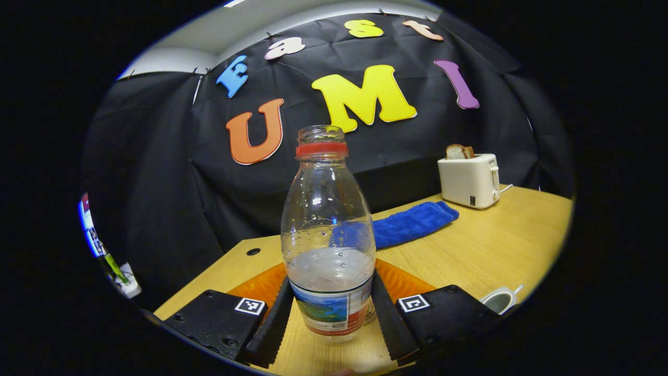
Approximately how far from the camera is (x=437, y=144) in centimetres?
48.3

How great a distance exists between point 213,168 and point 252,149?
0.22m

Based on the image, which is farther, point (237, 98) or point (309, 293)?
point (237, 98)

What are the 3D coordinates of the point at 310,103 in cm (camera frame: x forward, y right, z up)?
(52.4, -8.2, 35.8)

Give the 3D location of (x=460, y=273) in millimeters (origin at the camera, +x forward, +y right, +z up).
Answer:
(170, 202, -150)

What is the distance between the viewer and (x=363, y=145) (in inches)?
20.14

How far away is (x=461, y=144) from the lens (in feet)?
1.54

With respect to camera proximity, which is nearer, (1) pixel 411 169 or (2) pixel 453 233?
(2) pixel 453 233

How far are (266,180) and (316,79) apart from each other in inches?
19.10

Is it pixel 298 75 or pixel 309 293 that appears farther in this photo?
pixel 298 75

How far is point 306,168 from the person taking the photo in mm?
95

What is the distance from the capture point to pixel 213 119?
0.58 metres

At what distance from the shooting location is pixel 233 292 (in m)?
0.07

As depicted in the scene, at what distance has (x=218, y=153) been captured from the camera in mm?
576

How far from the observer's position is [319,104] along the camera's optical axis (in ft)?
1.70

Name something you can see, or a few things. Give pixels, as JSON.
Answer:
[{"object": "clear water bottle", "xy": [327, 235]}]

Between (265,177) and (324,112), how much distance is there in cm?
33.5

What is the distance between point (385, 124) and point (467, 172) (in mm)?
315
